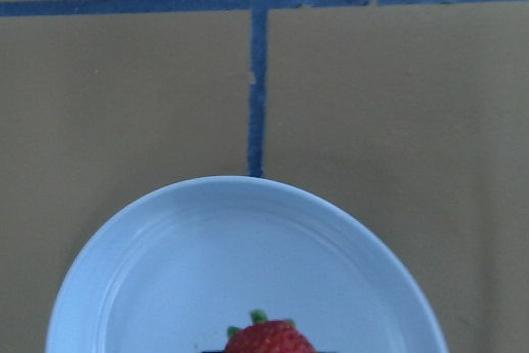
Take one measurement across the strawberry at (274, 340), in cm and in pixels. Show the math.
Real span: about 2.5 cm
Edge pixels: (228, 340), (308, 340)
Span in the image = 308 - 228 = 80 px
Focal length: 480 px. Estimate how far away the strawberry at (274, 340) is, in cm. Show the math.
Distance from the camera = focal length * real span / span in the image = 480 * 2.5 / 80 = 15.0 cm
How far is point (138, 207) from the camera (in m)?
0.252
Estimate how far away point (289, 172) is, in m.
0.259
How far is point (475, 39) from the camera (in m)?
0.243
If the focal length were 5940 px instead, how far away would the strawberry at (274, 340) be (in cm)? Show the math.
Distance from the camera = focal length * real span / span in the image = 5940 * 2.5 / 80 = 185.6 cm
